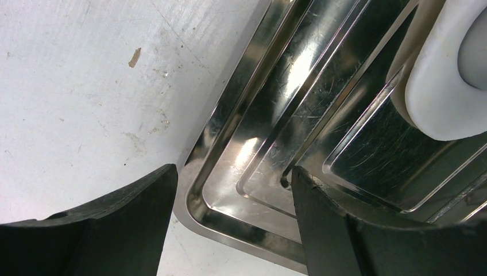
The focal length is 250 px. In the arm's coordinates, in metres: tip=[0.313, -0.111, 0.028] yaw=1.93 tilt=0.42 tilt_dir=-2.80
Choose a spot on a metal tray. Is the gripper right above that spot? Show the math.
Metal tray: at (310, 113)
Going straight down, the gripper lands at: (234, 152)
Error right in the picture ≈ 0.048 m
Error up in the picture ≈ 0.028 m
Picture right, in the arm's axes = (cos(yaw), sin(yaw)) = (cos(1.93), sin(1.93)) = (-0.352, 0.936)
Picture up, in the arm's axes = (-sin(yaw), cos(yaw)) = (-0.936, -0.352)
Move = error right · picture right + error up · picture up = 0.048 · (-0.352, 0.936) + 0.028 · (-0.936, -0.352) = (-0.043, 0.035) m
New position = tip + move = (0.313, -0.111) + (-0.043, 0.035) = (0.270, -0.076) m
Length of the move = √((-0.043)² + 0.035²) = 0.055 m
Lined up (within 0.02 m)? 0.055 ≥ 0.02, so no
